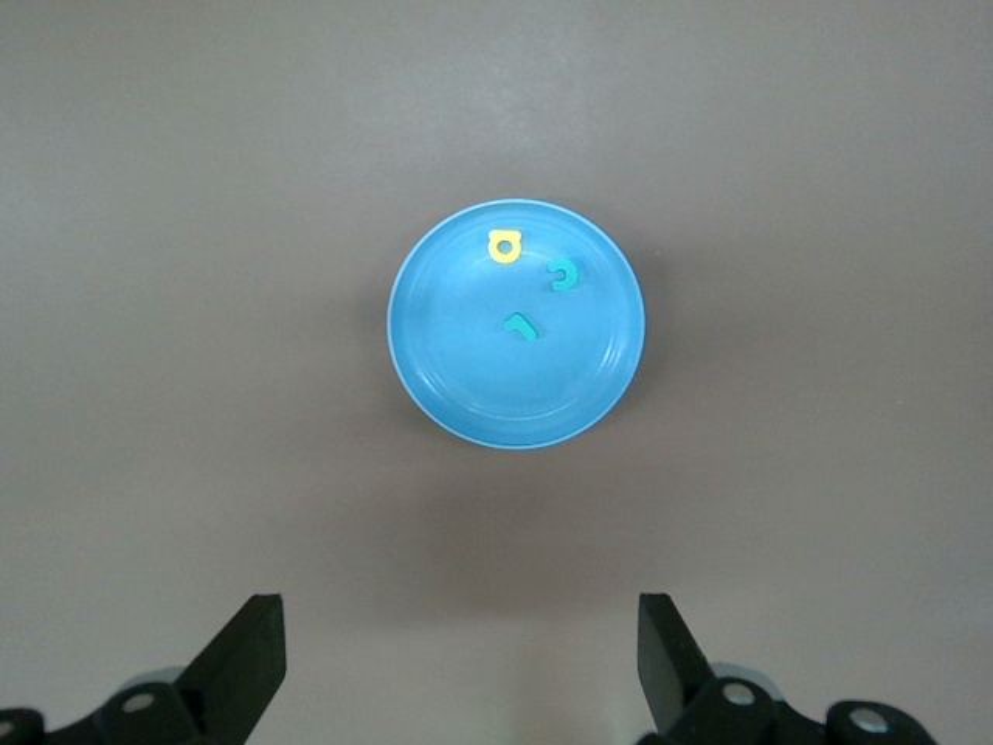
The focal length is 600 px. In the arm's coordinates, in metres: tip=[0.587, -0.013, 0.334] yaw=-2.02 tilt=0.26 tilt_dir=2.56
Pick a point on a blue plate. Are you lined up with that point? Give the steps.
Blue plate: pixel (515, 326)
Going straight down, the gripper lands at: (501, 315)
Gap right in the image ≈ 0.011 m
Gap up in the image ≈ -0.008 m
Image right, in the arm's axes = (cos(yaw), sin(yaw)) = (cos(-2.02), sin(-2.02)) = (-0.434, -0.901)
Image up, in the arm's axes = (-sin(yaw), cos(yaw)) = (0.901, -0.434)
Move = gap right × image right + gap up × image up = 0.011 × (-0.434, -0.901) + (-0.008) × (0.901, -0.434) = (-0.012, -0.006) m
Goal = tip + move = (0.587, -0.013) + (-0.012, -0.006) = (0.575, -0.019) m
Length of the move = √((-0.012)² + (-0.006)²) = 0.013 m
Lined up (within 0.02 m)? 0.013 < 0.02, so yes
